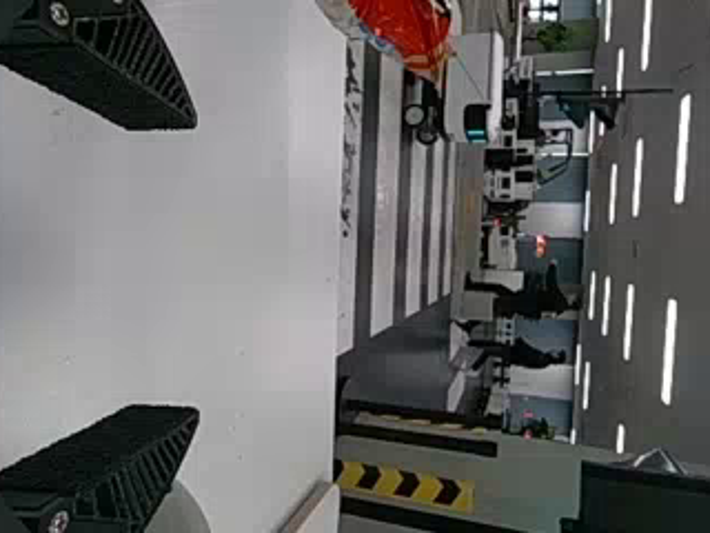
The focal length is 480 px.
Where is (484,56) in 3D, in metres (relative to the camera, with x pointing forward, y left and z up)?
(3.463, -0.949, 1.534)

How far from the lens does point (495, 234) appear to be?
9006mm

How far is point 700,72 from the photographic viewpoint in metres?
5.111

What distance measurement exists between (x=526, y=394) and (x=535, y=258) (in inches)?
132.60

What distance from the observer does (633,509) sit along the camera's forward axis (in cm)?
133.2

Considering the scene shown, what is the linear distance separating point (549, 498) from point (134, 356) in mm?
2277

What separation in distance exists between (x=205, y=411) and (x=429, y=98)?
3.633 meters

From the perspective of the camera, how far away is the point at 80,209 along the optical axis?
0.865 ft

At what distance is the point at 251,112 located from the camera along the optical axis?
16.31 inches

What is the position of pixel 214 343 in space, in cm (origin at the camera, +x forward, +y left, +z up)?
(38.0, 10.9, -6.0)

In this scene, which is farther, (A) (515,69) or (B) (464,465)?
(A) (515,69)

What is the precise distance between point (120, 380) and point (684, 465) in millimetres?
3049

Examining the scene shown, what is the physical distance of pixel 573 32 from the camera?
36.182 ft

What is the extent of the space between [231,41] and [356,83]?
8.161 ft

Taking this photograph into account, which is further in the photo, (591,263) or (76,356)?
(591,263)

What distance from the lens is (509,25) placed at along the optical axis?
9.409 meters

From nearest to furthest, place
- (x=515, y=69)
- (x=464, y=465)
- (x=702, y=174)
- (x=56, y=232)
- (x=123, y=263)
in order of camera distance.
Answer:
(x=56, y=232)
(x=123, y=263)
(x=464, y=465)
(x=702, y=174)
(x=515, y=69)

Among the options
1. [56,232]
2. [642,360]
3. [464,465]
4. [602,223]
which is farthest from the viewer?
[602,223]

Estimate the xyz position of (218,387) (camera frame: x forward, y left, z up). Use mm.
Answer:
(389, 108, -97)

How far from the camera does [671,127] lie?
19.737 ft

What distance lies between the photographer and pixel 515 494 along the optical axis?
213.5 cm

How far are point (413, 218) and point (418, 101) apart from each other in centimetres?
99.9

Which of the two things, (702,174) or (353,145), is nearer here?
(353,145)
